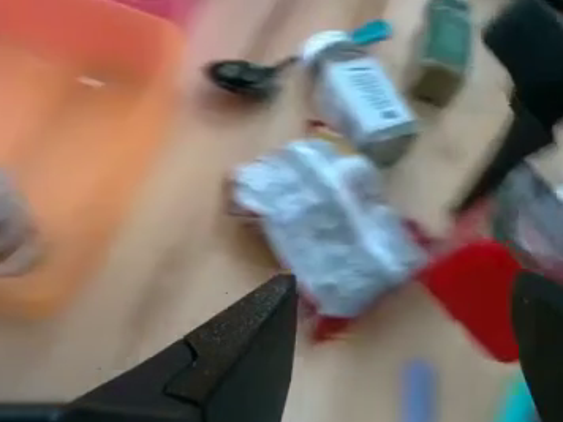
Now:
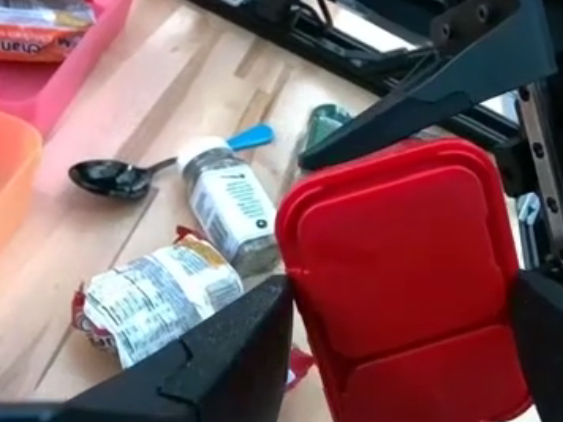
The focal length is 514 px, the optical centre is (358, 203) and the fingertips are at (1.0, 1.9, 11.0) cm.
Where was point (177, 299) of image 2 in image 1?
[318, 184]
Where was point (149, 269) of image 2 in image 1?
[290, 158]
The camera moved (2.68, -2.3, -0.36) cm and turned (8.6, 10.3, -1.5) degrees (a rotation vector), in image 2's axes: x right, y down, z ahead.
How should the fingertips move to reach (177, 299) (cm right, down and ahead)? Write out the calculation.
In image 1: (318, 184)
Lens distortion: small
Without the rotation = (318, 184) rotated by (-8.6, -10.3, 1.5) degrees = (222, 260)
Disparity in x = 222 - 177 = 45 px
Pixels from centre = 222 - 358 = -136 px
Depth = (focal length × move right - pixels from centre × move ahead) / disparity = (514 × 2.68 - (-136) × (-0.36)) / 45 = (1377.52 - 48.96) / 45 = 1328.56 / 45 = 29.5 cm
Right of the camera = (x - centre x) × depth / focal length = (177 - 358) × 29.5 / 514 = -10.4 cm
Down from the camera = (y - centre y) × depth / focal length = (299 - 203) × 29.5 / 514 = 5.5 cm
From the fingertips = (right, down, depth) - fingertips = (-10.4, 5.5, 29.5) - (1.0, 1.9, 11.0) = (-11.4, 3.6, 18.5) cm
If I closed now, would that point be between the fingertips? no
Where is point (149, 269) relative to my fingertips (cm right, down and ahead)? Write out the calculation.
In image 1: (290, 158)
Lens distortion: small
Without the rotation = (290, 158) rotated by (-8.6, -10.3, 1.5) degrees = (193, 232)
Disparity in x = 193 - 149 = 44 px
Pixels from centre = 193 - 358 = -165 px
Depth = (focal length × move right - pixels from centre × move ahead) / disparity = (514 × 2.68 - (-165) × (-0.36)) / 44 = (1377.52 - 59.4) / 44 = 1318.12 / 44 = 30.0 cm
Right of the camera = (x - centre x) × depth / focal length = (149 - 358) × 30.0 / 514 = -12.2 cm
Down from the camera = (y - centre y) × depth / focal length = (269 - 203) × 30.0 / 514 = 3.9 cm
From the fingertips = (right, down, depth) - fingertips = (-12.2, 3.9, 30.0) - (1.0, 1.9, 11.0) = (-13.2, 2.0, 19.0) cm
If I closed now, would that point be between the fingertips? no
